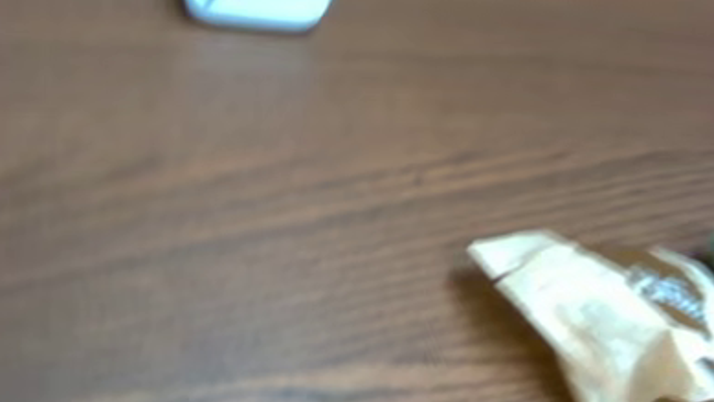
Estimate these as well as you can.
Which is closer: the spot at <419, 17>, the spot at <454, 116>? -> It's the spot at <454, 116>.
whats closer to the camera the spot at <404, 50> or the spot at <678, 305> -> The spot at <678, 305> is nearer the lens.
Not the pixel distance, the real one: how far is the spot at <21, 98> from the spot at <505, 265> (centimeters)? -> Around 24.6 centimetres.
How far away does the spot at <505, 265> sit from the point where this was shot (centimeters)? -> Around 26.8 centimetres.
Where along the depth axis is the spot at <21, 98>, counting from the camera (centimeters)? -> Depth: 28.6 centimetres.
